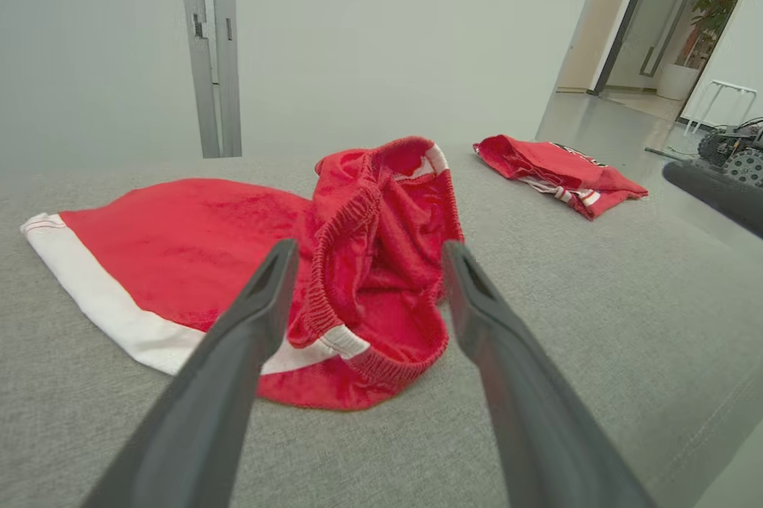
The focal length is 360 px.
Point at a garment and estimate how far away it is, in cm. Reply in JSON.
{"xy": [584, 183], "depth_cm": 42.5}
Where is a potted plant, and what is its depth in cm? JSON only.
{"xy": [689, 62], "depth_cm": 362.3}
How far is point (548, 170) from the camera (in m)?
0.45
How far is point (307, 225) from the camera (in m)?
0.25
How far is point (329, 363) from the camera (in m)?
0.20
